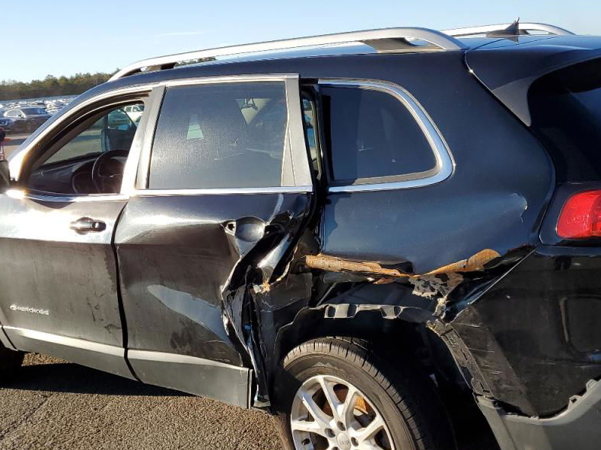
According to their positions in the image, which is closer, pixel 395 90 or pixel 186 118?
pixel 395 90

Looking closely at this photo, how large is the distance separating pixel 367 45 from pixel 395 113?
409 millimetres

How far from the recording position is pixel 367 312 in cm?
278

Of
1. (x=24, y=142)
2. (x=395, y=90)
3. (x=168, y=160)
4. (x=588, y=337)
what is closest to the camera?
(x=588, y=337)

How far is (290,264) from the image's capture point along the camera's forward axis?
295cm

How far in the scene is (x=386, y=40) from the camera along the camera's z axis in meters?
2.97

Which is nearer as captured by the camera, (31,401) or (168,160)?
(168,160)

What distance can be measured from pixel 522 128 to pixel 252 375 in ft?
5.12

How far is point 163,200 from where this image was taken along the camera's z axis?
3.42m

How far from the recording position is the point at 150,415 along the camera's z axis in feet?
13.4

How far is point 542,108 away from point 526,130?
11 centimetres

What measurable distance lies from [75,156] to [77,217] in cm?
117

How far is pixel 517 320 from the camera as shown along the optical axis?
2408 millimetres

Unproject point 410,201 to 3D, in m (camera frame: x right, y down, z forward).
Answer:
(0.40, -0.09, 2.66)

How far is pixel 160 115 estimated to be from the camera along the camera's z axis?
141 inches

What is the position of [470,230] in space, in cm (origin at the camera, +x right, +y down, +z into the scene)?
(58, 2, 249)

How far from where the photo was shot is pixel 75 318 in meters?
3.88

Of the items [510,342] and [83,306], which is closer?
[510,342]

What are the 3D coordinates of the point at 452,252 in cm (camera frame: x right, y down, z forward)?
(52, 10, 251)

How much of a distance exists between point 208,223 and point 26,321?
1.59 meters

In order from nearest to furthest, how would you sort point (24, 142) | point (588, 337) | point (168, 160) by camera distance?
point (588, 337)
point (168, 160)
point (24, 142)

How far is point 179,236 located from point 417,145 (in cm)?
117

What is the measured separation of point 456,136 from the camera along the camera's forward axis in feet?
8.54
